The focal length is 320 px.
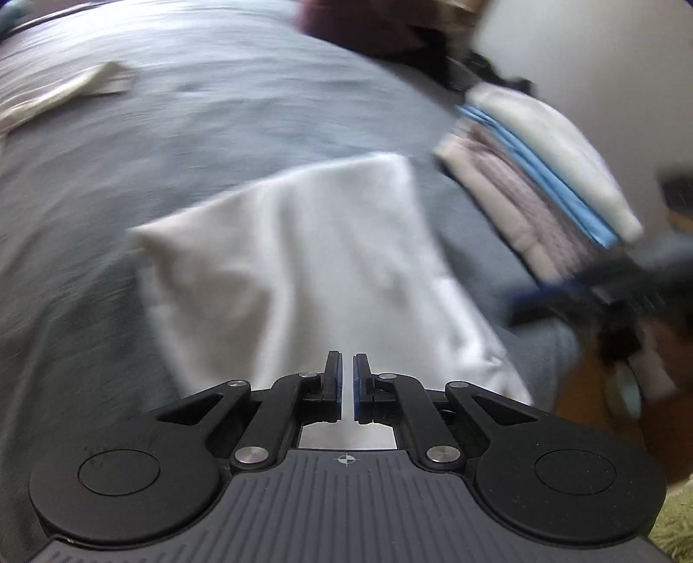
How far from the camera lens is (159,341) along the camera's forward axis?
0.180 metres

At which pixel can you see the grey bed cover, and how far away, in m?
(217, 121), 0.304 m

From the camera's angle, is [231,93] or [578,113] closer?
[231,93]

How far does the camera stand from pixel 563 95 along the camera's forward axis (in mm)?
1040

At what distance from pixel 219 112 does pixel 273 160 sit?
108mm

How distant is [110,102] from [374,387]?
1.440 ft

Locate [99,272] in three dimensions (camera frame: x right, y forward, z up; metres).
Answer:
(-0.181, 0.185, 0.010)

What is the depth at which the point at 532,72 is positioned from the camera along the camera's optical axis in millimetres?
1077

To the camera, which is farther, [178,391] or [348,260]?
[348,260]

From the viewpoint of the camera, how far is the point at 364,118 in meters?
0.401

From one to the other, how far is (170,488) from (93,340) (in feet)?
0.585

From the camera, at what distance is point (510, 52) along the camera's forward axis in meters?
1.085

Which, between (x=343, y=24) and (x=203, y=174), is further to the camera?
(x=343, y=24)

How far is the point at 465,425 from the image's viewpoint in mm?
75

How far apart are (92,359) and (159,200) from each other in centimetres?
14.1

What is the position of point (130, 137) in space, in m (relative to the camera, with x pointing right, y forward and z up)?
(-0.227, 0.255, 0.155)

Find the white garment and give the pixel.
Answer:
(303, 269)

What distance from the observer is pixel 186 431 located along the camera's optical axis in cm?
6.4

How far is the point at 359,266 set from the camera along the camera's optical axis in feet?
0.740
